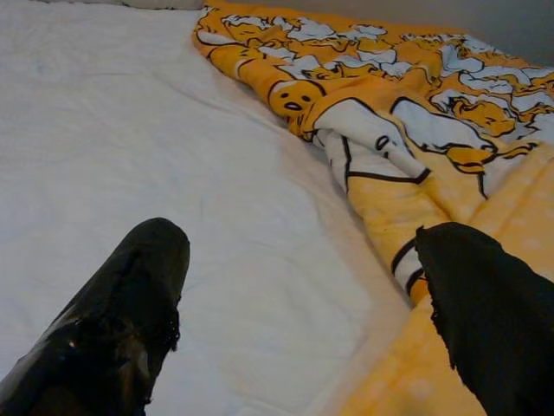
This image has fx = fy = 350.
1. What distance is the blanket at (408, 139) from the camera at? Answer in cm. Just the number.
39.1
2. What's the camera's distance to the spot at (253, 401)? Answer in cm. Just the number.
23.7
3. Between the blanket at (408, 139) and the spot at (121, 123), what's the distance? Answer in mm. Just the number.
379
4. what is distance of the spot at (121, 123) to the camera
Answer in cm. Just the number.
49.6
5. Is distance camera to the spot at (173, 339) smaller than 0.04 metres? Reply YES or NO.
NO
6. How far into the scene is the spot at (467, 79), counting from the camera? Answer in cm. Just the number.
78.7
